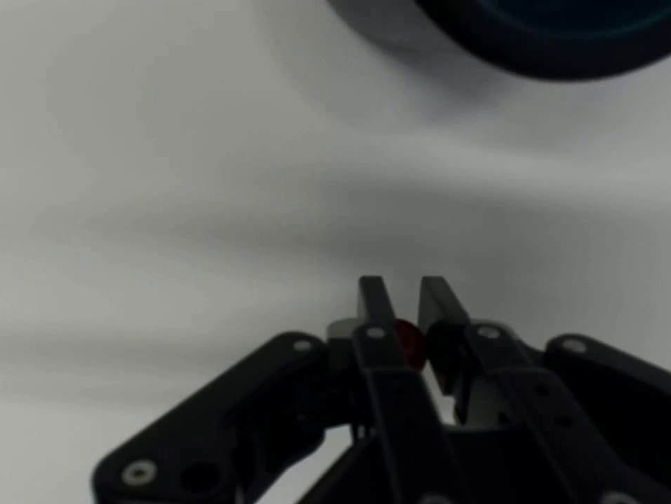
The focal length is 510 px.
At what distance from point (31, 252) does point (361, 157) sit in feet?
0.431

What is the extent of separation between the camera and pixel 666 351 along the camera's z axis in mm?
283

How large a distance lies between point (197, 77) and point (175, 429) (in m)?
0.129

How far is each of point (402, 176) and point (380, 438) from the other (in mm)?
141

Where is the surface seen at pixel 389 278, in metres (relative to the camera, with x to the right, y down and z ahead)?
(0.024, 0.012, 0.228)

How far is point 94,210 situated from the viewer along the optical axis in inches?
7.36

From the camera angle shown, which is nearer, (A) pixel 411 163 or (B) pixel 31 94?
(B) pixel 31 94

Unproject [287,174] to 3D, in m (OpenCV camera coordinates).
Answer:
(-0.019, -0.030, 0.200)

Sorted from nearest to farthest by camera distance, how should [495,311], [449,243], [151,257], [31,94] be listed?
[31,94], [151,257], [449,243], [495,311]

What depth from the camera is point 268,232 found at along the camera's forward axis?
0.679ft

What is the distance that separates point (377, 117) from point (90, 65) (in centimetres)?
10.4

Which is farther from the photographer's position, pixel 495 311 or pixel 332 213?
pixel 495 311

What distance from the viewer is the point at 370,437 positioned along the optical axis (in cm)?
9.2

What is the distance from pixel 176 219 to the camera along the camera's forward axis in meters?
0.196

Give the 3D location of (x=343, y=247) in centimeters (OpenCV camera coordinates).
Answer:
(0.3, -0.2, 21.7)

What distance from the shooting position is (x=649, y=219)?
24.8cm

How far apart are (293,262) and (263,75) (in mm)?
75

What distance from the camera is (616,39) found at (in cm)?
13.7

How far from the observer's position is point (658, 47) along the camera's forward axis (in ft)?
0.452

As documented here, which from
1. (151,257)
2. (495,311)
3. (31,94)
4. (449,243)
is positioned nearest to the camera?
(31,94)

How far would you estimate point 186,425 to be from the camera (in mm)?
92

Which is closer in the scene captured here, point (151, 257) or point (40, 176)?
point (40, 176)

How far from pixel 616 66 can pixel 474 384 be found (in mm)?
94
